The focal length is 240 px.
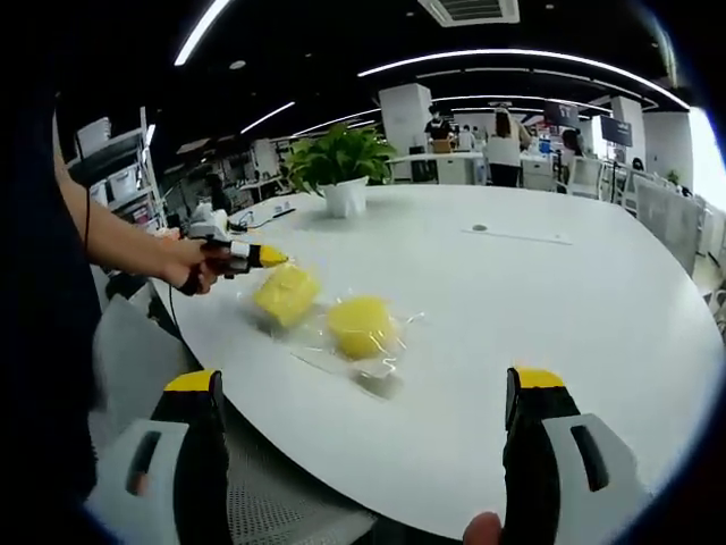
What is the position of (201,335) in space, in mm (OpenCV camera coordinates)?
(-308, 127, 361)

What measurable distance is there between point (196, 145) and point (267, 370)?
6544 mm

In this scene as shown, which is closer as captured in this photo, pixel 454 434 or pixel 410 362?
pixel 454 434

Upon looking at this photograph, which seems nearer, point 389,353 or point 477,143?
point 389,353

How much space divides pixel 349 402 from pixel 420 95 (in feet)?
19.311

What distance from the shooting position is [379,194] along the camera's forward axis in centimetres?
107.3

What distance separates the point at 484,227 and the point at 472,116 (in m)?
6.764

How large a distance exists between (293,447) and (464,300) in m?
0.300

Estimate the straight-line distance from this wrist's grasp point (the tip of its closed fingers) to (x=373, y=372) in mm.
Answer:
131

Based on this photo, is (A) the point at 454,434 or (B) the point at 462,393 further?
(B) the point at 462,393

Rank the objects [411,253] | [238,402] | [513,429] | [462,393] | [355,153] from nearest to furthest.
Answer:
[513,429], [462,393], [238,402], [411,253], [355,153]

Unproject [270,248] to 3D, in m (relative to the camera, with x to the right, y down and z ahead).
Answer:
(-0.157, -0.033, 0.376)

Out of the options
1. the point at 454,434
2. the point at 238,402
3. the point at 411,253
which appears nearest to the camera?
the point at 454,434

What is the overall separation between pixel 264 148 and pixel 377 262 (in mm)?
6223

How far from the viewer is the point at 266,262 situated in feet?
1.201

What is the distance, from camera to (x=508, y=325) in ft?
0.888

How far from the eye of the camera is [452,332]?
287mm

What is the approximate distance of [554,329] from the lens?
9.32 inches

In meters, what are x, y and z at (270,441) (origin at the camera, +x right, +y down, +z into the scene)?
(-0.098, 0.180, 0.187)

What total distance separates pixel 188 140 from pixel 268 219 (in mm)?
5538

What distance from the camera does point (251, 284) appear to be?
1.657 feet

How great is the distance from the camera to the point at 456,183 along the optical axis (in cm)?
290.2

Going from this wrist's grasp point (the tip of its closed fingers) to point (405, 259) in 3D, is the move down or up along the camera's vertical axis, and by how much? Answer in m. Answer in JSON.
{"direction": "up", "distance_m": 0.073}

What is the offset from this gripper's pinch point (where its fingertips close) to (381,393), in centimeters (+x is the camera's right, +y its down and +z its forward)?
(0.6, 7.8, 10.1)

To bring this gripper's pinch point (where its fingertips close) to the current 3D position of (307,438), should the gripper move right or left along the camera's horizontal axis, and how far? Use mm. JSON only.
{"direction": "left", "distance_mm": 68}

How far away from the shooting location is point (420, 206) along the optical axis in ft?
2.636

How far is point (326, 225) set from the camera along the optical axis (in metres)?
0.782
